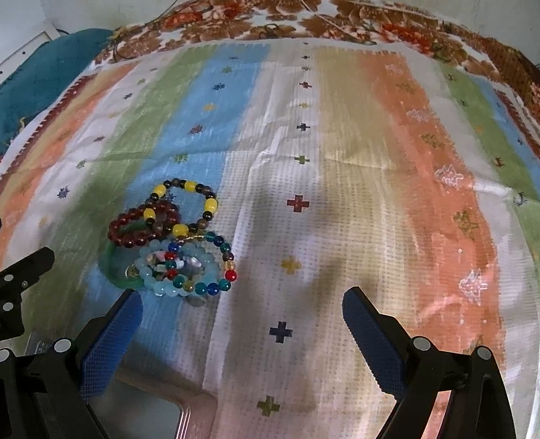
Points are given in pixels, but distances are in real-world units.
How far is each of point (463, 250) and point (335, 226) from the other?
0.14 m

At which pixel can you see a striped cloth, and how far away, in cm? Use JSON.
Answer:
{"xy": [350, 140], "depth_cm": 28.1}

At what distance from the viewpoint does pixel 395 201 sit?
9.16 inches

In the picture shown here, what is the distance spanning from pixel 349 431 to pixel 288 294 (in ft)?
0.40

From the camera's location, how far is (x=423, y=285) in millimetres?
189

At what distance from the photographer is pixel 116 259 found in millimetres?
222

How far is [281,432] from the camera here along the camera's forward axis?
0.13 meters

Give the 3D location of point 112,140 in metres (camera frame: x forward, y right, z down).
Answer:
(0.332, -0.246, -0.128)

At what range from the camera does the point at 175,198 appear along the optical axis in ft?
0.85

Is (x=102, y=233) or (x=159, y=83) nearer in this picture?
(x=102, y=233)

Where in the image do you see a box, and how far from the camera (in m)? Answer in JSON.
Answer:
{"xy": [189, 425], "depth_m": 0.099}

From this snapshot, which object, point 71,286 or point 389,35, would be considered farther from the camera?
point 389,35

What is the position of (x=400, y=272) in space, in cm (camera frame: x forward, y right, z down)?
(19.7, 11.5, 4.5)

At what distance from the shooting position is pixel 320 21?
0.52 m

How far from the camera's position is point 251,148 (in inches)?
11.12

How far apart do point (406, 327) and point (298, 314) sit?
94 millimetres

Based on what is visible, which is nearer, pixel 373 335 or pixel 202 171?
pixel 373 335

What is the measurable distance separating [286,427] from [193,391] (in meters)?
0.07

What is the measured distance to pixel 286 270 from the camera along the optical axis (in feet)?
0.67
